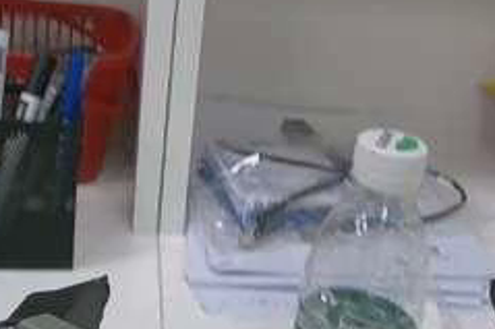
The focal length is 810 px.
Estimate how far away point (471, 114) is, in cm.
89.3
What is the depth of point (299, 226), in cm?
61.0
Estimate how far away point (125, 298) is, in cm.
53.2
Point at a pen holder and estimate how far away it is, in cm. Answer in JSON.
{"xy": [19, 166], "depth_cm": 52.1}
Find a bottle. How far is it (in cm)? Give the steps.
Position in the image: (365, 280)
Edges: (315, 242), (426, 260)
Size in pixels = sqrt((426 - 315)**2 + (260 - 242)**2) = 112 px
Physical size ~ 5.0 cm
Depth = focal length * physical size / size in pixels = 810 * 5.0 / 112 = 36.2 cm
